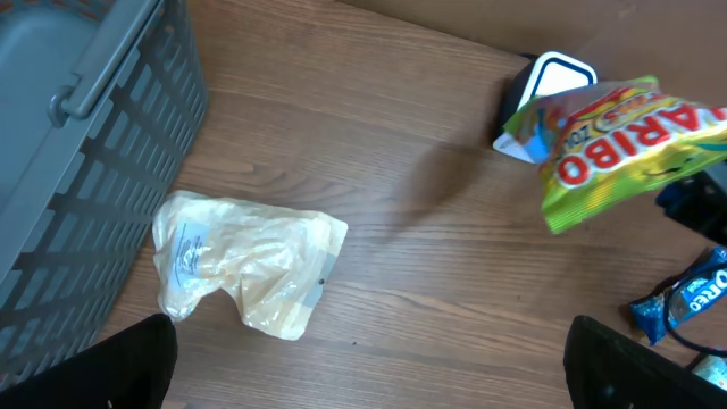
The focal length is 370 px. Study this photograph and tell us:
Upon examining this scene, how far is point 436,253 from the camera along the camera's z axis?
0.491m

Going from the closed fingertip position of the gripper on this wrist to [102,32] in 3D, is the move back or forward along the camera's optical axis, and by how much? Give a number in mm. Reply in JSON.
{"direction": "forward", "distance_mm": 95}

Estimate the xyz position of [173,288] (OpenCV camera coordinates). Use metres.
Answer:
(-0.212, 0.091, 0.405)

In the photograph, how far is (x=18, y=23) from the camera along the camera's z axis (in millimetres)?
410

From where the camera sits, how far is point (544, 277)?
515 millimetres

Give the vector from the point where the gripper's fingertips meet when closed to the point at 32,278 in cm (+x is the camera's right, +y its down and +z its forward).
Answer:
(-19.8, 1.0, 12.3)

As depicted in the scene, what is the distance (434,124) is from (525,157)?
0.452 feet

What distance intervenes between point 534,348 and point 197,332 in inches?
17.10

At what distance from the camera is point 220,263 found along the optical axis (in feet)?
1.349

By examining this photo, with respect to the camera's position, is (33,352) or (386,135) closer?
(33,352)

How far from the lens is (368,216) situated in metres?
0.482

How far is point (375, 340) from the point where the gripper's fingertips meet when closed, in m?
0.391

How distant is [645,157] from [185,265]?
42.3 centimetres

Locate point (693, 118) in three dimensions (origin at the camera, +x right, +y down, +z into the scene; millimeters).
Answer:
(198, -53, 220)

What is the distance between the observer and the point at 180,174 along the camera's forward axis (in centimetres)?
44.8

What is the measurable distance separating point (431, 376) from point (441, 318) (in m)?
0.073

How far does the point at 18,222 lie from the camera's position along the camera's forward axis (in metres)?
0.180

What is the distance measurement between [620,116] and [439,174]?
27.5cm

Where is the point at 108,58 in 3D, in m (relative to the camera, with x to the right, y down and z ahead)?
(-0.131, -0.075, 0.186)

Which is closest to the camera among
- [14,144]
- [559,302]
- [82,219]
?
[82,219]

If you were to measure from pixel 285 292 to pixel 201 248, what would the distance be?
107 millimetres

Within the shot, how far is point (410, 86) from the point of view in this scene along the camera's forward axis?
51.7 centimetres

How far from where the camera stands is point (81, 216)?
0.242 meters

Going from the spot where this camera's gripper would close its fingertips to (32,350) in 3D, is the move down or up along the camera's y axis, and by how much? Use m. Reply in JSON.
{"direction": "down", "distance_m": 0.066}

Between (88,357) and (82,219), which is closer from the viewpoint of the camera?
(88,357)

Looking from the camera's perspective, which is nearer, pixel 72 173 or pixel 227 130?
pixel 72 173

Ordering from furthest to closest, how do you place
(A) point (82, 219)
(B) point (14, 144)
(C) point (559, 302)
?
(C) point (559, 302)
(B) point (14, 144)
(A) point (82, 219)
